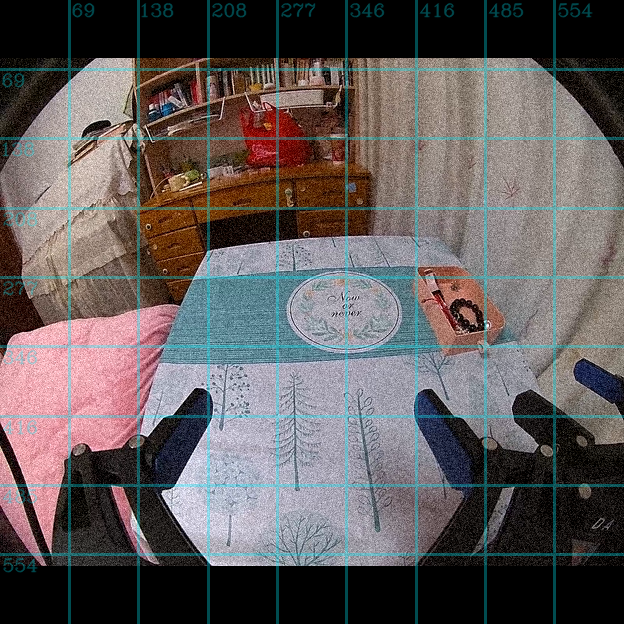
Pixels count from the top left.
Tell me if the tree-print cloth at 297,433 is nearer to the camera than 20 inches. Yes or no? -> Yes.
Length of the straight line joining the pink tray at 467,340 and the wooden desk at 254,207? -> 39.8 inches.
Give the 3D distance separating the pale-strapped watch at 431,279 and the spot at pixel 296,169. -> 36.6 inches.
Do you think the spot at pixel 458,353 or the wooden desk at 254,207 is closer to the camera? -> The spot at pixel 458,353.
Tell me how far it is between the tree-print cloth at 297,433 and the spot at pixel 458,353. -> 10.8 inches.
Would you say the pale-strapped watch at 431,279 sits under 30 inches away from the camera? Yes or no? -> Yes.
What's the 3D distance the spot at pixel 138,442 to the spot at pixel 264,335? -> 12.7 inches.
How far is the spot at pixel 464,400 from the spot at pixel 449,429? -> 10.8 inches.
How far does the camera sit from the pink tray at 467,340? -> 12.2 inches.
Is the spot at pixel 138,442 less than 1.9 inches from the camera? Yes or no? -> No.
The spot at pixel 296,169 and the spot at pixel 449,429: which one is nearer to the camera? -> The spot at pixel 449,429.
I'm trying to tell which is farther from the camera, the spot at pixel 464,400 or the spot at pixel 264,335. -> The spot at pixel 264,335.
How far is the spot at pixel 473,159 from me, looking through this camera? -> 14.9 inches.
